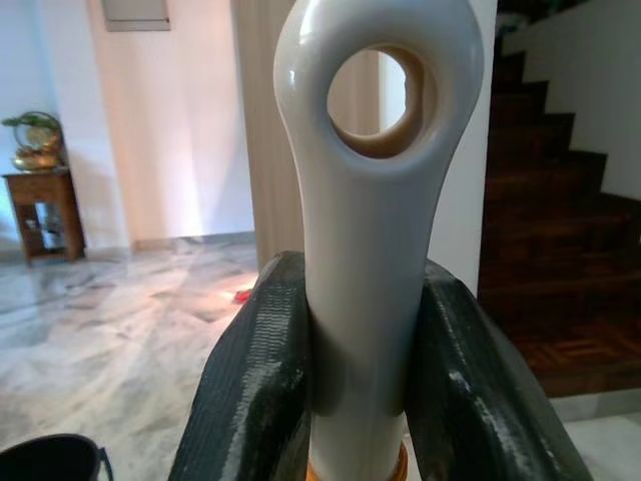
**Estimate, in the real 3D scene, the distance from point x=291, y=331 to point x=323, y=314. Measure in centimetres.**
0.8

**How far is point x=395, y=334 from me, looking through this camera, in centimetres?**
6.9

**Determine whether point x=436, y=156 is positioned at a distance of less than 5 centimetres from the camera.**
no

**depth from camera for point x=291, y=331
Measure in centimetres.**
6.1

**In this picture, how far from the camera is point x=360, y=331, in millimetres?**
67

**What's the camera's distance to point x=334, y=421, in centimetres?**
7.6

